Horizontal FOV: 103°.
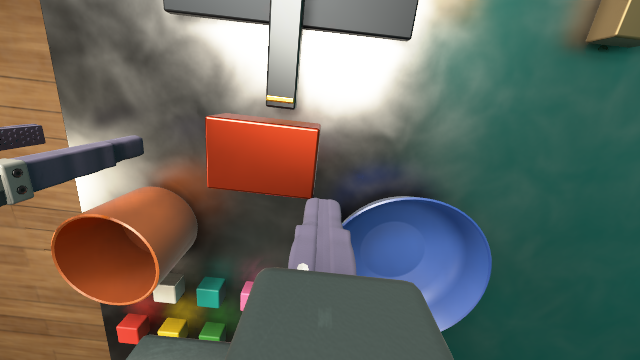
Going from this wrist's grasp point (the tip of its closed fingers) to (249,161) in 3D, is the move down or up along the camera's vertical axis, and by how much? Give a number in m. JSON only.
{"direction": "up", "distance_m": 0.032}

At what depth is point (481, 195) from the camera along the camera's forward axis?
266 millimetres

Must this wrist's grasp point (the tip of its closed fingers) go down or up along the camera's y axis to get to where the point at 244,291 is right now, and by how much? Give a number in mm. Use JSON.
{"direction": "down", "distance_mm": 107}

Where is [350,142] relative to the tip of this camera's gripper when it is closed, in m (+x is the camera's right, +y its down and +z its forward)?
(0.029, -0.057, 0.085)

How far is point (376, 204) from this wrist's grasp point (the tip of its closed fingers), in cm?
6.9

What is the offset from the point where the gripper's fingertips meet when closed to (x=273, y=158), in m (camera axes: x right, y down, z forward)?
(-0.032, -0.034, 0.003)

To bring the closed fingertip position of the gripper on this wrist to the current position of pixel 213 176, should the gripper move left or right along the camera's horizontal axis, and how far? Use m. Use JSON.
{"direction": "left", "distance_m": 0.075}

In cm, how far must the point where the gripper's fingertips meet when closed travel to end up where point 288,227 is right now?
12.6

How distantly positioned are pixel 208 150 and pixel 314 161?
0.233ft

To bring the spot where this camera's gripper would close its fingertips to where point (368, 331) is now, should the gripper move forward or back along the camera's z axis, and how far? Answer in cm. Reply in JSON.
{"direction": "back", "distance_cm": 13.0}

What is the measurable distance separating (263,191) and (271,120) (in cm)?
5.0

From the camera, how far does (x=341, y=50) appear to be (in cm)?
22.8

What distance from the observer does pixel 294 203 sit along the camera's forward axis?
27.5 centimetres

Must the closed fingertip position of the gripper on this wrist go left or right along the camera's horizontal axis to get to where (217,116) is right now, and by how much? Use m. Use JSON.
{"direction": "left", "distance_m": 0.068}

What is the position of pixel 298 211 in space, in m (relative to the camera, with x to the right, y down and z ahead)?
(-0.023, 0.034, 0.277)

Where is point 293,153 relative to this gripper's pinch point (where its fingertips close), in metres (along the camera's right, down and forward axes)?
(-0.019, -0.038, 0.002)

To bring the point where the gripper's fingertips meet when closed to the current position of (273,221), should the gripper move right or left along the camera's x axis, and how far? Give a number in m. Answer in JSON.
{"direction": "left", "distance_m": 0.053}

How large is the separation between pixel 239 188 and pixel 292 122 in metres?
0.060

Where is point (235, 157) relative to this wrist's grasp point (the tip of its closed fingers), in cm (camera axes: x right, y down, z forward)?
(-5.8, -3.5, 0.3)

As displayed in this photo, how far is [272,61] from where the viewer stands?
0.689ft
